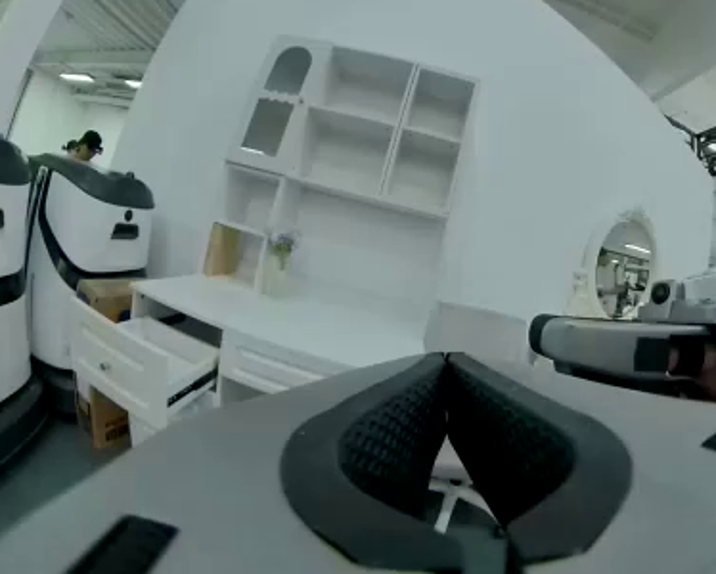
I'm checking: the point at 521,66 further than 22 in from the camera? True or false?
true
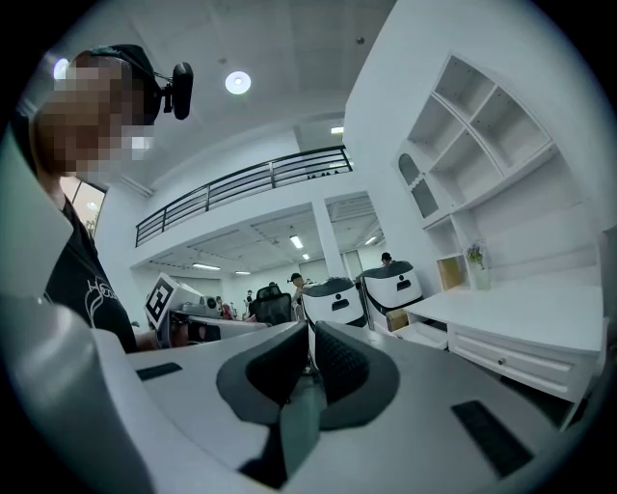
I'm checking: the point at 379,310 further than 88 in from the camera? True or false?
false
